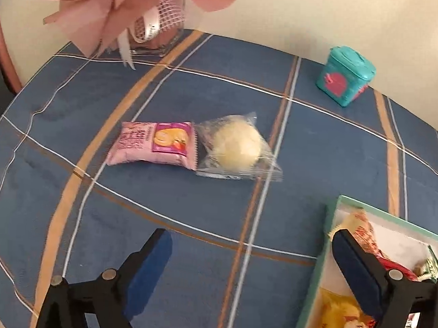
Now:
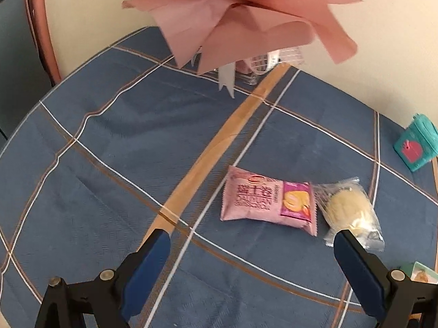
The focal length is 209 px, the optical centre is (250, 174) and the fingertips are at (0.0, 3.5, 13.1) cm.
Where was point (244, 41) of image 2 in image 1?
[124, 20]
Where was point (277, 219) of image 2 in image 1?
[151, 156]
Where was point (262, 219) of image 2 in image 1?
[140, 159]
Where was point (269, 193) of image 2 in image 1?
[142, 134]
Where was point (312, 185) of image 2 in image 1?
[194, 124]
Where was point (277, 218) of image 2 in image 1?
[151, 155]
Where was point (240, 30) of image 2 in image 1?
[122, 13]
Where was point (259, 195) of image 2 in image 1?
[134, 138]
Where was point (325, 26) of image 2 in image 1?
out of view
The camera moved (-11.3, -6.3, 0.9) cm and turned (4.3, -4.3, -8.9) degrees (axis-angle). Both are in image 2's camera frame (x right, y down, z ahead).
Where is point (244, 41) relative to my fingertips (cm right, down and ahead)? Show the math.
In image 1: (124, 20)
Lens distortion: too large to triangulate
Estimated depth ~ 19.5 cm
Right of the camera ~ -0.6 cm
Down from the camera ~ -14.5 cm
Offset = (right, down, depth) - fingertips = (-0.6, -14.5, 19.5) - (0.0, 3.5, 13.1) = (-0.6, -18.0, 6.4) cm
Between the fingers? no
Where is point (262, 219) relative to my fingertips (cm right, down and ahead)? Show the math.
In image 1: (140, 159)
Lens distortion: too large to triangulate
Estimated depth ~ 20.3 cm
Right of the camera = (x - centre x) * depth / focal length = (262 - 250) * 20.3 / 209 = 1.2 cm
Down from the camera = (y - centre y) * depth / focal length = (219 - 174) * 20.3 / 209 = 4.4 cm
Offset = (right, down, depth) - fingertips = (1.2, 4.4, 20.3) - (0.0, 3.5, 13.1) = (1.2, 0.9, 7.2) cm
Between the fingers? no
